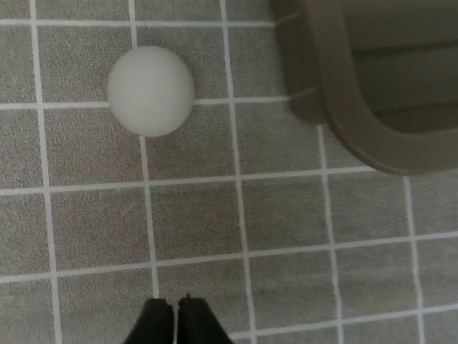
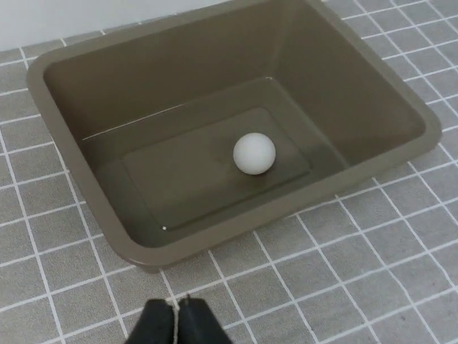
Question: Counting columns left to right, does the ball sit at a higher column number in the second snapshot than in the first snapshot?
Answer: yes

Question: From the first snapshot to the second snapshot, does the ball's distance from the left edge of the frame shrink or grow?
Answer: grow

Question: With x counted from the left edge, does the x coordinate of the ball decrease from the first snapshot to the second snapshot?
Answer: no

